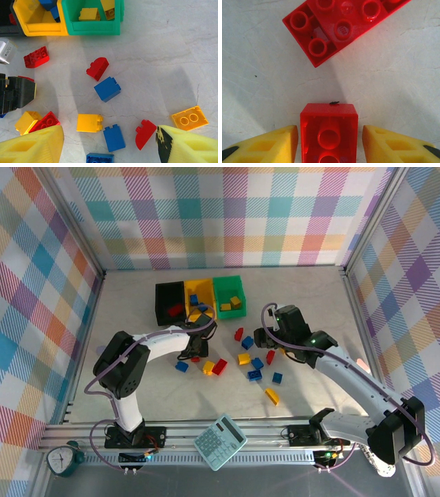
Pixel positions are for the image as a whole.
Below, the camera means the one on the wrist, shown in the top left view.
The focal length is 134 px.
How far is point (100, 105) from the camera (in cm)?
28.0
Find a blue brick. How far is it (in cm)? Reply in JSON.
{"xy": [114, 137], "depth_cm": 24.4}
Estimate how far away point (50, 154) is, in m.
0.074
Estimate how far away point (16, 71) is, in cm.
35.2
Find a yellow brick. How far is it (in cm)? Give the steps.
Location: (89, 123)
Opposite edges: (77, 122), (102, 123)
Span in the image = sqrt((102 - 77)^2 + (123 - 122)^2) = 25 px
Real span: about 4.8 cm
Distance from the camera = focal length * real span / span in the image = 134 * 4.8 / 25 = 25.7 cm
